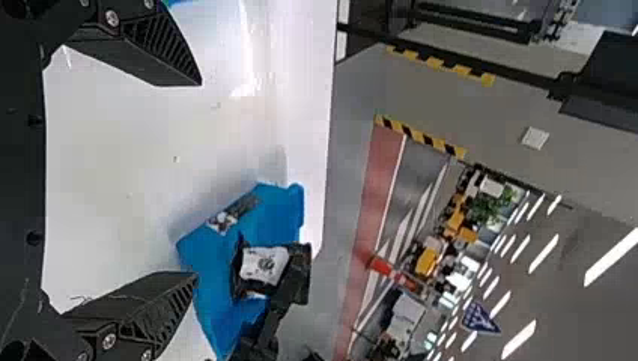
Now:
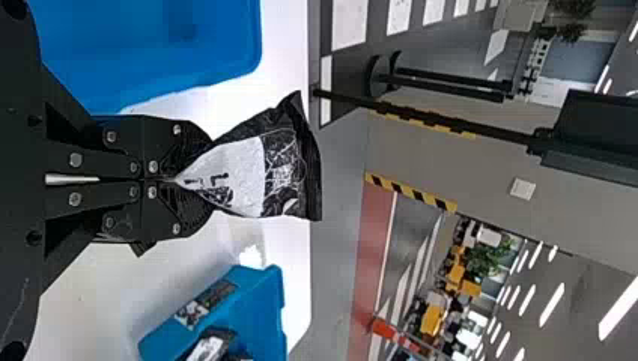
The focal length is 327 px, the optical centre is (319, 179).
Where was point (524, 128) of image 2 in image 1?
[548, 72]
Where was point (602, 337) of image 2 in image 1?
[586, 284]
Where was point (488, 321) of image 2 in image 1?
[480, 266]
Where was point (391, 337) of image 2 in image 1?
[388, 274]
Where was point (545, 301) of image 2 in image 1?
[538, 250]
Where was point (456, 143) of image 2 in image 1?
[473, 87]
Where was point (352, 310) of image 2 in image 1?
[354, 248]
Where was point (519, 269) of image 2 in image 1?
[517, 221]
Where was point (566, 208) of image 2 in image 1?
[576, 159]
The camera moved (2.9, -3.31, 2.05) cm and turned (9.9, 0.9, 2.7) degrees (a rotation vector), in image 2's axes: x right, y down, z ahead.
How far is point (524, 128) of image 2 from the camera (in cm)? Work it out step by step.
Match in image 1: (548, 72)
Lens distortion: small
With the camera's turn undone = (548, 72) rotated by (-9.9, -0.9, -2.7) degrees = (527, 123)
Parallax in y = 123 - 128 = -5 px, too small to triangulate
Depth ≈ 214.2 cm
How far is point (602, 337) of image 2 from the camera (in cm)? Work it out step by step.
Match in image 1: (586, 284)
Lens distortion: small
With the camera's turn undone = (586, 284) rotated by (-9.9, -0.9, -2.7) degrees = (602, 335)
Parallax in y = 335 - 337 = -2 px, too small to triangulate
Depth ≈ 418.1 cm
